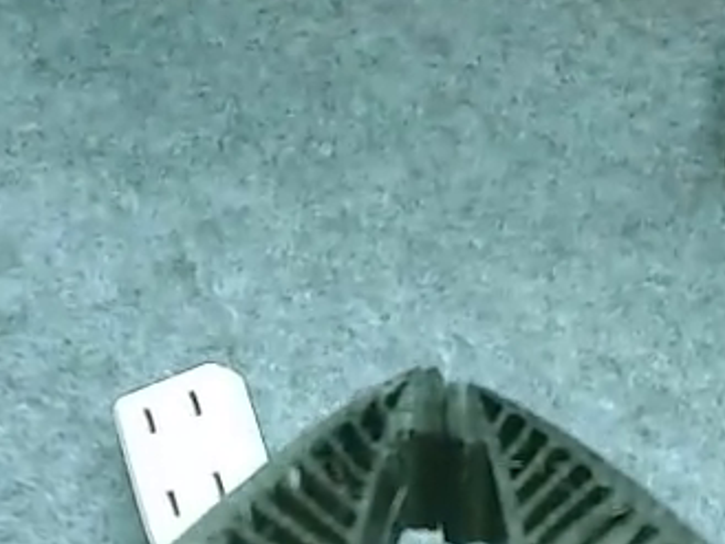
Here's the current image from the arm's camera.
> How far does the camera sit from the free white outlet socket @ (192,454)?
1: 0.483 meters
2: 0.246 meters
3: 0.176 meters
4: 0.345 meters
2
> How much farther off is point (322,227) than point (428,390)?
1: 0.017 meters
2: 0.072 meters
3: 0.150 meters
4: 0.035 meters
3
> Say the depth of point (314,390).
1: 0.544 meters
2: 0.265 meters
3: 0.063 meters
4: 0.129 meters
2
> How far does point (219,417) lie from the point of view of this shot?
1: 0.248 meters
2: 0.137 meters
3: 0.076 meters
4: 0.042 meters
1
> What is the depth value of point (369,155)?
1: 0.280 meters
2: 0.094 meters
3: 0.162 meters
1
